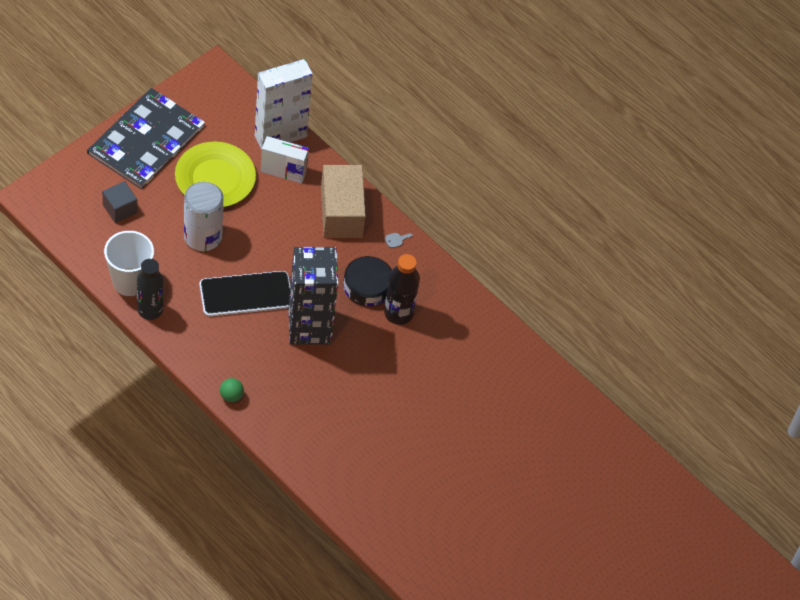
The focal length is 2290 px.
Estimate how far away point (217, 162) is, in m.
4.036
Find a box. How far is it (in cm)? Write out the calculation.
Location: (343, 201)
Opposite edges: (343, 165), (343, 237)
Size in pixels = 237 − 165 = 72 px
Real size ≈ 12.6 cm
Distance from the camera = focal length × real size / size in pixels = 2290 × 12.6 / 72 = 400.8 cm
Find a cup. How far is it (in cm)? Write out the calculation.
Location: (127, 259)
Opposite edges: (114, 285), (137, 232)
Size in pixels = √((137 − 114)² + (285 − 232)²) = 58 px
Real size ≈ 9.7 cm
Distance from the camera = focal length × real size / size in pixels = 2290 × 9.7 / 58 = 383.0 cm
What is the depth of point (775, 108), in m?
5.168
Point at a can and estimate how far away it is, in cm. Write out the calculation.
Location: (203, 216)
Opposite edges: (184, 216), (222, 216)
Size in pixels = 222 − 184 = 38 px
Real size ≈ 6.4 cm
Distance from the camera = focal length × real size / size in pixels = 2290 × 6.4 / 38 = 385.7 cm
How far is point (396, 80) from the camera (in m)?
5.116
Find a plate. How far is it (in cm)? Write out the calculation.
Location: (217, 170)
Opposite edges: (179, 160), (253, 183)
Size in pixels = √((253 − 179)² + (183 − 160)²) = 77 px
Real size ≈ 13.8 cm
Distance from the camera = focal length × real size / size in pixels = 2290 × 13.8 / 77 = 410.4 cm
